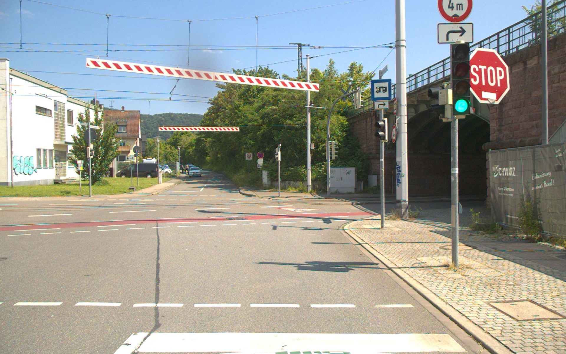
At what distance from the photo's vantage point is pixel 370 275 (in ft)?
24.3

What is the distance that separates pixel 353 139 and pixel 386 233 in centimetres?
2678

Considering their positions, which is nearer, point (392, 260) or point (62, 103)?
point (392, 260)

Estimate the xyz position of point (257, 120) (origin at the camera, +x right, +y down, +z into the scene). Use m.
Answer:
(-2.58, -4.40, 41.16)

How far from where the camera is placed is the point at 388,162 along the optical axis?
3392 cm

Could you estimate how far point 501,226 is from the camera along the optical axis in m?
11.7

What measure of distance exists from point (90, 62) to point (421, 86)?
18726mm

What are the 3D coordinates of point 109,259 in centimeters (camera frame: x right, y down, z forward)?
(-322, 147, 863)

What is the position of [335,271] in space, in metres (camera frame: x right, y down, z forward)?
(0.78, 1.51, 7.79)

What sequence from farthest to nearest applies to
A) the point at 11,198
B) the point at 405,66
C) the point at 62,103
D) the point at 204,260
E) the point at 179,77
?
the point at 62,103 > the point at 11,198 > the point at 405,66 > the point at 179,77 > the point at 204,260

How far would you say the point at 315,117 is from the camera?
37.2 m

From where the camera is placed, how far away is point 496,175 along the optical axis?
1206 centimetres

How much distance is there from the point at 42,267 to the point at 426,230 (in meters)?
9.20

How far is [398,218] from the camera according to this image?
16.5 m

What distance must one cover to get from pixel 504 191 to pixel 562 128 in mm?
5135

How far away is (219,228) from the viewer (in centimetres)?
1370

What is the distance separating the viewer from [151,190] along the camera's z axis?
1430 inches

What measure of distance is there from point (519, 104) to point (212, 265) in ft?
46.7

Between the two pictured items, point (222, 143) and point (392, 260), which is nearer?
point (392, 260)

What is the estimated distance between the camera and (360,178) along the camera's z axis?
3431 centimetres

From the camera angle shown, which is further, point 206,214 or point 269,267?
point 206,214

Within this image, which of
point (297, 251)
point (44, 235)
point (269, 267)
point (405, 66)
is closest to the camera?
point (269, 267)

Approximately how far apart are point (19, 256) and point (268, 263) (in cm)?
474
